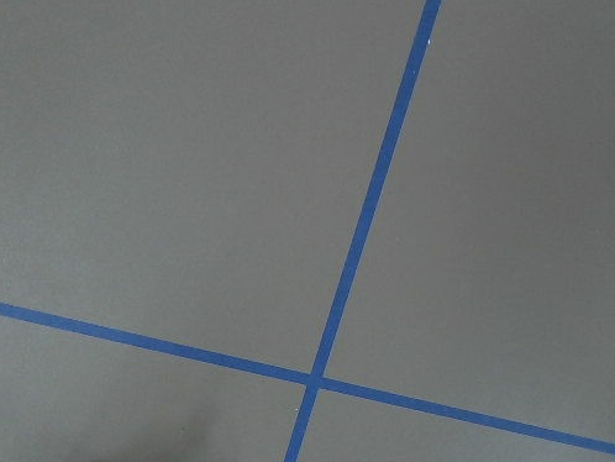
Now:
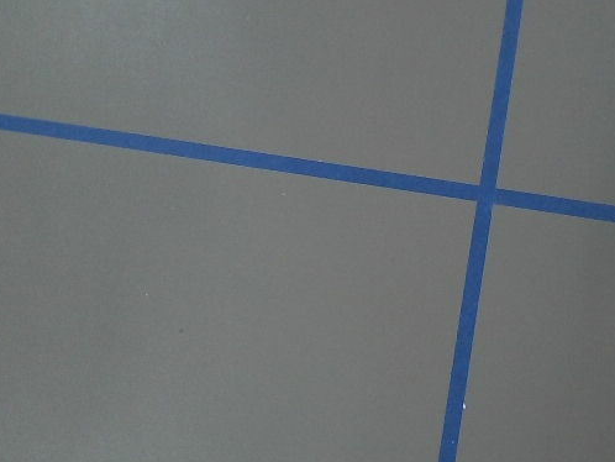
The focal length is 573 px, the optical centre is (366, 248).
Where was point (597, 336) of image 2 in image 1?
[550, 0]
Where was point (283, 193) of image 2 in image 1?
out of view
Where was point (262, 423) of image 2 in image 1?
[247, 34]
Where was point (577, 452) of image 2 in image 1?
[511, 98]
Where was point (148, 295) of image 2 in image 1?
out of view
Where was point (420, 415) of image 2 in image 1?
[389, 48]
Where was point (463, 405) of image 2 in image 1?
[427, 44]
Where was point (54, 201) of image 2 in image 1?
out of view
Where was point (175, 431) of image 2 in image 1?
[165, 31]
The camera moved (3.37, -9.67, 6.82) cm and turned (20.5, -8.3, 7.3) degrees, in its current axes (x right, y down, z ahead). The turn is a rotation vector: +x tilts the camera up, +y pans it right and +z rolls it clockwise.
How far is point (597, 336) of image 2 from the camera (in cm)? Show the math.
In image 1: (550, 0)
Lens distortion: small
Corrected for the turn = (550, 0) rotated by (-20.5, 8.3, -7.3) degrees = (606, 187)
Shift in y = 187 - 336 = -149 px
Pixels from centre = 187 - 248 = -61 px
Depth = (focal length · move down - pixels from centre · move ahead) / shift = (573 · (-9.67) - (-61) · 6.82) / (-149) = (-5540.91 - (-416.02)) / (-149) = -5124.89 / (-149) = 34.4 cm
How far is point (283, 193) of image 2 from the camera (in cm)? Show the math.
In image 1: out of view, so can't triangulate
Estimated depth ≈ 35.8 cm
